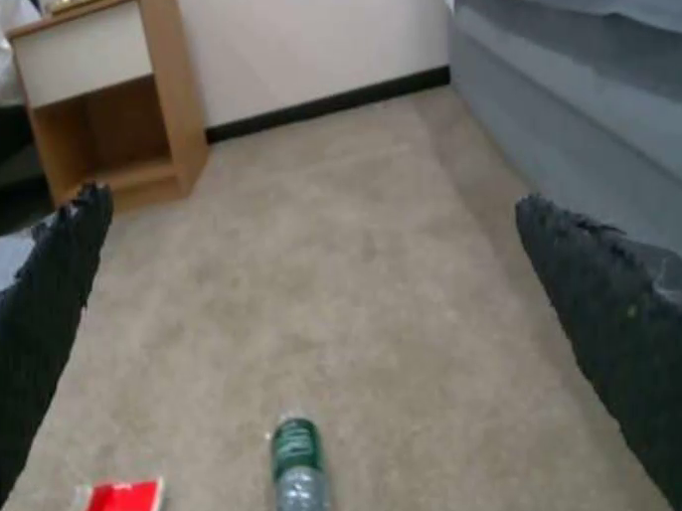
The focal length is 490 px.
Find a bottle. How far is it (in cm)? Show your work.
Pixel: (299, 466)
Edges: (271, 470), (323, 464)
Apparent span = √((323 − 271)² + (470 − 464)²) = 52 px
Actual span ≈ 5.3 cm
Depth = focal length × actual span / apparent span = 490 × 5.3 / 52 = 49.9 cm
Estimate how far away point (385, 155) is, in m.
1.238
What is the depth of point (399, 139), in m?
1.299
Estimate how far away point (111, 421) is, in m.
0.707
